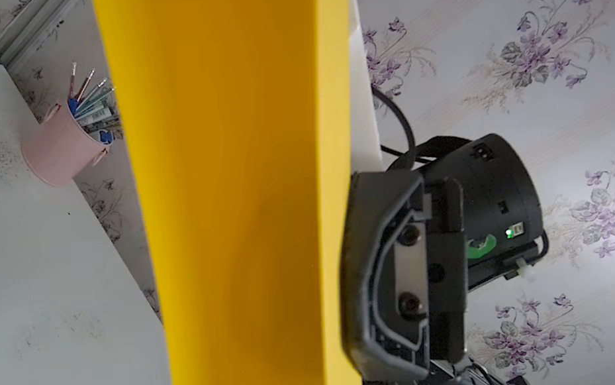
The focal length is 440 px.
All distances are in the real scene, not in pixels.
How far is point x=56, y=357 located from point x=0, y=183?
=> 256 millimeters.
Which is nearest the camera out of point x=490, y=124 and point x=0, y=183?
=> Point x=0, y=183.
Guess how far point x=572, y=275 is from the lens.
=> 738 millimeters.
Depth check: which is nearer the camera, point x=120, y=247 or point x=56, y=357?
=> Point x=56, y=357.
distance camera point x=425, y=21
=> 737 millimeters.
